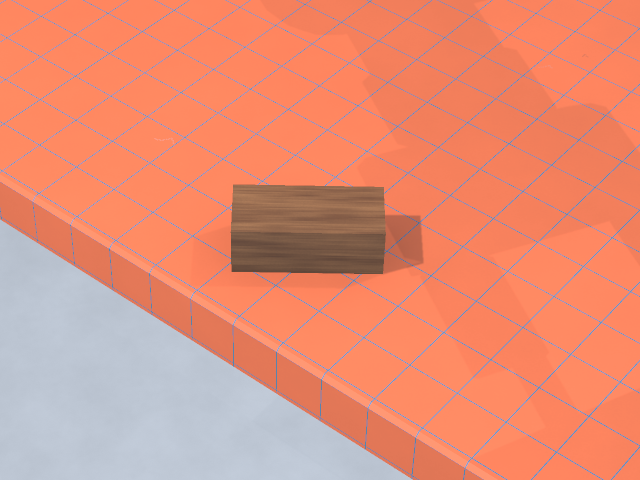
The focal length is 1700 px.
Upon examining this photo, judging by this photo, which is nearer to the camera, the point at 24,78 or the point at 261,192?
the point at 261,192

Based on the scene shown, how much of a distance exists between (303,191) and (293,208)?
0.039ft

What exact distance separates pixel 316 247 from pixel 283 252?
0.047 feet

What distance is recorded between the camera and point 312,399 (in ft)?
2.312

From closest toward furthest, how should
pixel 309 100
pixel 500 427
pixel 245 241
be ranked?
pixel 500 427
pixel 245 241
pixel 309 100

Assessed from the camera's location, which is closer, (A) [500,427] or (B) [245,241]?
(A) [500,427]

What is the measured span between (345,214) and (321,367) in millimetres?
71

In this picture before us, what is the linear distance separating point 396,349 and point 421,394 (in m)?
0.026

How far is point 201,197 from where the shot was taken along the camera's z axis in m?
0.767

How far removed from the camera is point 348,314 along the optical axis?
0.716m

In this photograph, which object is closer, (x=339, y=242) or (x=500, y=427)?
(x=500, y=427)

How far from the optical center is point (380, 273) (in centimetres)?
73.4

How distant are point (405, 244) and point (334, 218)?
0.041m

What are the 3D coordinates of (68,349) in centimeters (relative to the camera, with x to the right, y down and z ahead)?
(-25.2, 11.0, 170.6)

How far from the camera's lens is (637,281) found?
2.411 ft

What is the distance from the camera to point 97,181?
0.773 meters

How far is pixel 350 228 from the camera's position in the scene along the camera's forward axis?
2.362ft

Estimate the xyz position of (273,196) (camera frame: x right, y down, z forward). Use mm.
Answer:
(-20, -19, 733)

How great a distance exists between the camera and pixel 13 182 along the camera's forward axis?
2.530 ft

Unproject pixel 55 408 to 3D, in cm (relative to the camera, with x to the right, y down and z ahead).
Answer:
(-25.7, 16.4, 165.0)

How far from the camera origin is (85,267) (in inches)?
30.19

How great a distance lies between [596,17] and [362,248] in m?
0.228

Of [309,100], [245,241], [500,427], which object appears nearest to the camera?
[500,427]
